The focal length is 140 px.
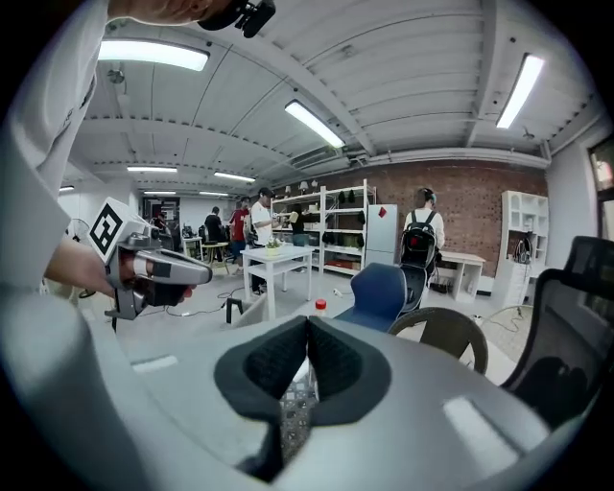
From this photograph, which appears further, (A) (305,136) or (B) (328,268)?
(B) (328,268)

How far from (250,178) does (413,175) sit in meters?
4.189

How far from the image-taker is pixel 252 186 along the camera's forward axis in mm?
5350

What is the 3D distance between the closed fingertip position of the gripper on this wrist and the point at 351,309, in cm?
118.6

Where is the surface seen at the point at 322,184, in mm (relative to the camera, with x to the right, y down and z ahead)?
(432, -1707, 3852)

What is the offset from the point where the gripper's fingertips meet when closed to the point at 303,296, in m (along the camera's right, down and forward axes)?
(-0.054, 0.773, 2.133)

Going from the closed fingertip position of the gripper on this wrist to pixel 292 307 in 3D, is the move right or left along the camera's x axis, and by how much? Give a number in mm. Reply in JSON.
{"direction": "left", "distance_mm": 207}

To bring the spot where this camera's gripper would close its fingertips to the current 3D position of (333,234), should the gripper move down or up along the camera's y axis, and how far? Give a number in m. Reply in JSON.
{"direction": "up", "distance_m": 0.299}

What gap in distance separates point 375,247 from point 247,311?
253.9 cm

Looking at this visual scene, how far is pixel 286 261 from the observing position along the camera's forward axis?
2013mm

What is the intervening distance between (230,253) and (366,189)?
4.511 metres

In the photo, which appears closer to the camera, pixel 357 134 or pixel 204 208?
pixel 357 134

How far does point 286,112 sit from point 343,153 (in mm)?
1551

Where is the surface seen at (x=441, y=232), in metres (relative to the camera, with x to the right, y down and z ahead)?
(1.248, -0.120, 1.052)

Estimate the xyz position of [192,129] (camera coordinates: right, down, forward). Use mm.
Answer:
(-2054, -2066, 1741)

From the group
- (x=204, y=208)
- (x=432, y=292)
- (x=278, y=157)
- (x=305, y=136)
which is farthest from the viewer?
(x=204, y=208)

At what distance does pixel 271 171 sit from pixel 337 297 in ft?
13.367

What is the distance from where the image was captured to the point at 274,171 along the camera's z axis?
163.79 inches

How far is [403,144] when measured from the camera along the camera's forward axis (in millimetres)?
2325

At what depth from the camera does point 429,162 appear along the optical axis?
214.2 cm

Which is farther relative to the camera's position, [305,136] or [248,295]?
[305,136]

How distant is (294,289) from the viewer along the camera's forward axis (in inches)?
98.86

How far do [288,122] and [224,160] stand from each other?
89.70 inches

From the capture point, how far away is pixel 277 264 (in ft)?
6.108

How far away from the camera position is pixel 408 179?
249.2 cm

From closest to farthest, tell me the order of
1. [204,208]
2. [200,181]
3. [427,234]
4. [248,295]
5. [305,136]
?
[427,234], [248,295], [305,136], [200,181], [204,208]

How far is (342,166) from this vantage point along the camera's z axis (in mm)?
3188
